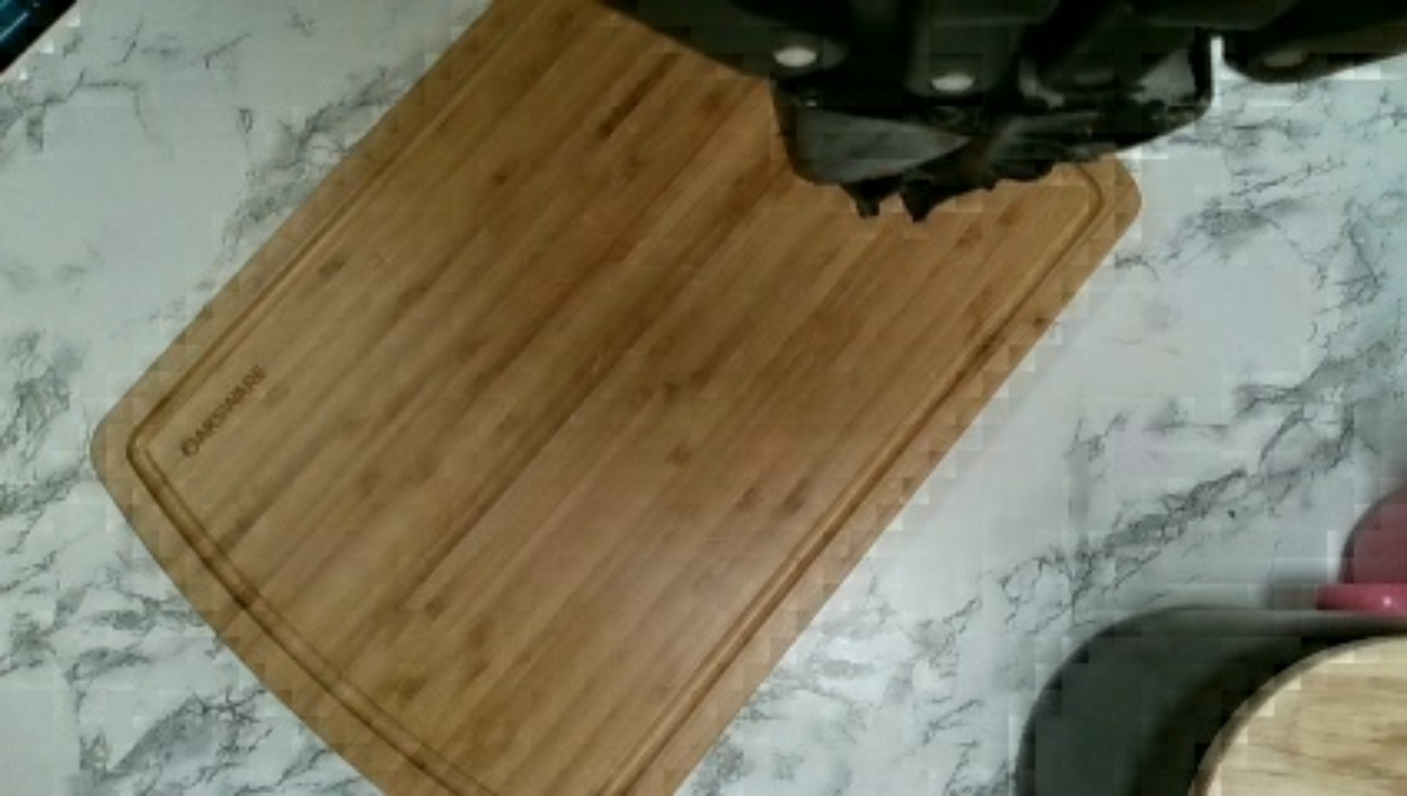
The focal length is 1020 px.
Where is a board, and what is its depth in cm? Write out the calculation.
Location: (582, 432)
Edge pixels: (351, 156), (856, 562)
Apparent span = √((856 - 351)² + (562 - 156)²) = 648 px
Real span ≈ 29.5 cm
Depth = focal length × real span / apparent span = 1020 × 29.5 / 648 = 46.4 cm
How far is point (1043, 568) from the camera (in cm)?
44.1
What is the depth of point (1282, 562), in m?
0.44
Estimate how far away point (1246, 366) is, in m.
0.46
